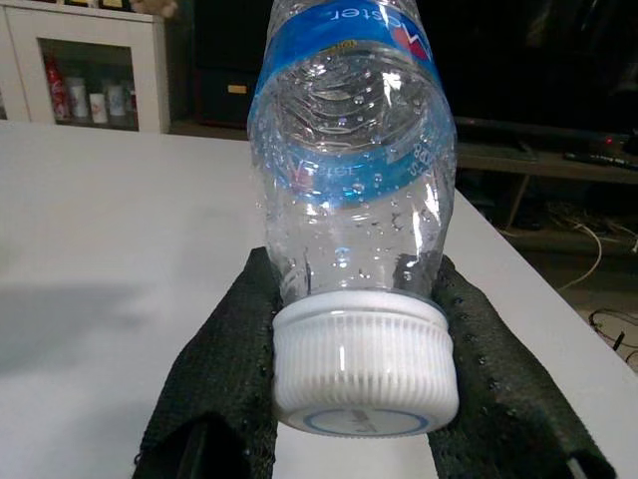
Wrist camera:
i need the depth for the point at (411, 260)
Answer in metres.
0.075 m
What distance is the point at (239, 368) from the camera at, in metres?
0.058 m
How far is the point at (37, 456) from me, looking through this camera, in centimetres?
18.2 cm
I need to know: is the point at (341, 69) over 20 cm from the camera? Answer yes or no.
no
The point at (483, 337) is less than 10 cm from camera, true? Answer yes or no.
yes
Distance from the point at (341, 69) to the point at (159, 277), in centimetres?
26.5 cm
